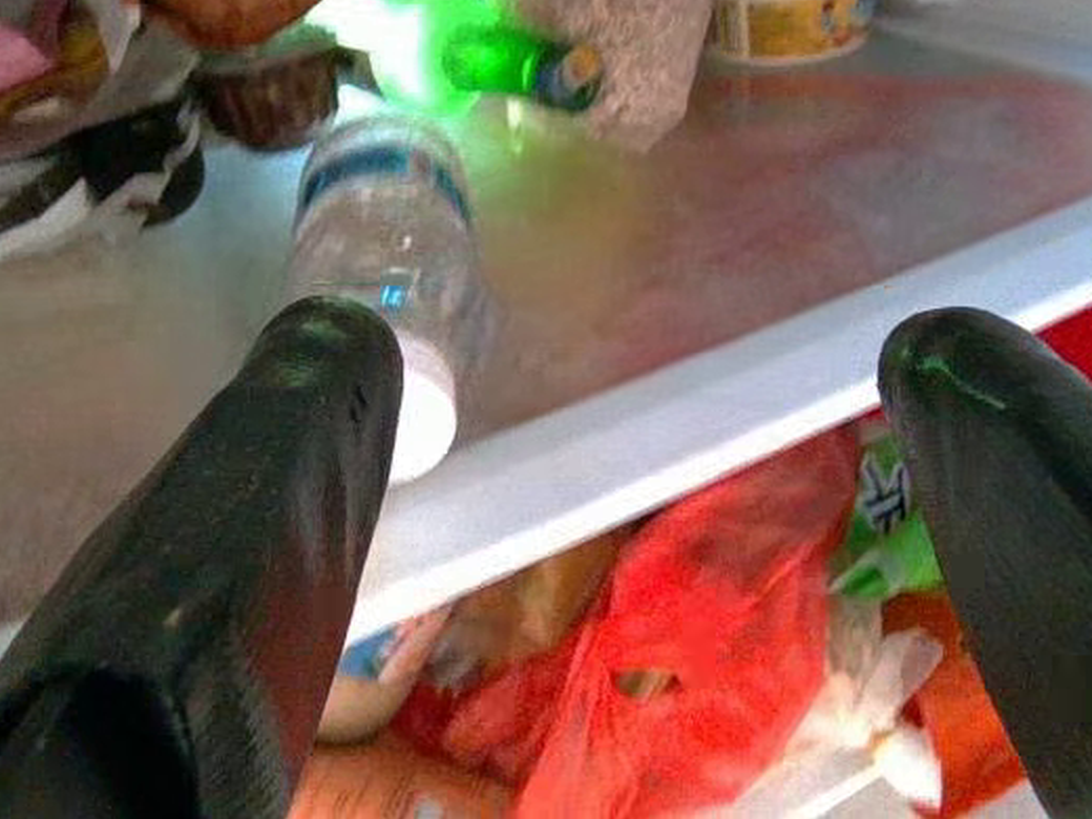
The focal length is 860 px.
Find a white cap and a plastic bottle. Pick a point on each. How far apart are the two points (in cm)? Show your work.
White cap: pixel (425, 433), depth ≈ 15.9 cm
Plastic bottle: pixel (383, 236), depth ≈ 20.1 cm
Offset across the image ≈ 4.4 cm
Depth offset = 20.1 - 15.9 = 4.2 cm
Straight-line distance = √(offset across the image² + depth offset²) = √(4.4² + 4.2²) = 6.1 cm
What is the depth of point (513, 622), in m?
0.301
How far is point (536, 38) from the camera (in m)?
0.371
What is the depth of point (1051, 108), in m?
0.324
